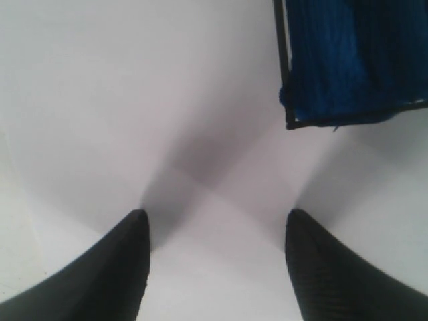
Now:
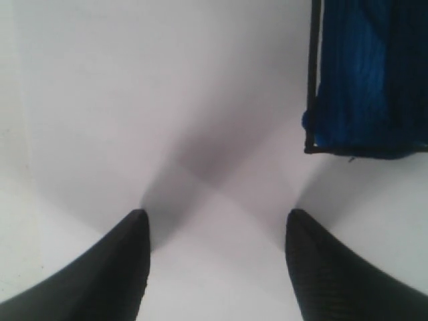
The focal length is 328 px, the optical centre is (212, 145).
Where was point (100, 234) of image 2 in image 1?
[100, 234]
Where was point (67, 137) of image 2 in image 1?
[66, 139]
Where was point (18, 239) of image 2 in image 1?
[18, 241]
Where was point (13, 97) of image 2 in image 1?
[11, 101]
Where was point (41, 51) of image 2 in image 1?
[38, 54]
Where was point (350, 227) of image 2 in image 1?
[348, 224]
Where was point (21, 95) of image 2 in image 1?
[19, 99]
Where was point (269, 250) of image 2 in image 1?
[268, 248]
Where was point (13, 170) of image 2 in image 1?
[12, 172]
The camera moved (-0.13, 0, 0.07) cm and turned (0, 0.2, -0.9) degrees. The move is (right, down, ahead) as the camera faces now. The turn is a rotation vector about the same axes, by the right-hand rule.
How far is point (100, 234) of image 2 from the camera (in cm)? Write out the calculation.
Match in image 1: (100, 234)
Lens distortion: small
Without the rotation = (100, 234) rotated by (0, -0.2, 0.9) degrees = (97, 232)
Parallax in x = 97 − 100 = -3 px, too small to triangulate
Depth ≈ 12.2 cm
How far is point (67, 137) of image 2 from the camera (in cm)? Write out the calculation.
Match in image 1: (66, 139)
Lens distortion: small
Without the rotation = (66, 139) rotated by (0, -0.2, 0.9) degrees = (65, 137)
Parallax in x = 65 − 67 = -2 px, too small to triangulate
Depth ≈ 11.5 cm
